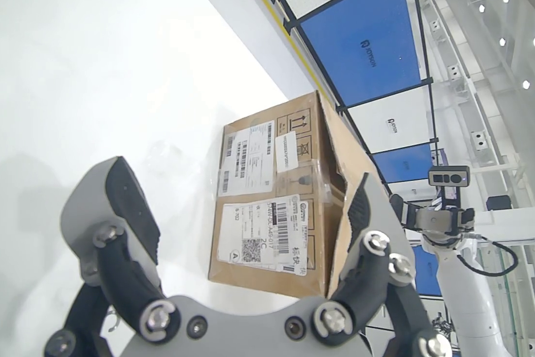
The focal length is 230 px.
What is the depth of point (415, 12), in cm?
214.3
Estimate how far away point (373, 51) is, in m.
2.53
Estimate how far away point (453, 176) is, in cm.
42.1
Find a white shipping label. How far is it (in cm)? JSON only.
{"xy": [246, 171], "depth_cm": 32.1}
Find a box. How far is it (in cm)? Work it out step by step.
Pixel: (289, 164)
Edges: (283, 294), (308, 94)
Span in pixels = √((308 - 283)² + (294 - 94)²) = 202 px
Real span ≈ 23.3 cm
Distance = focal length × real span / span in pixels = 230 × 23.3 / 202 = 26.5 cm
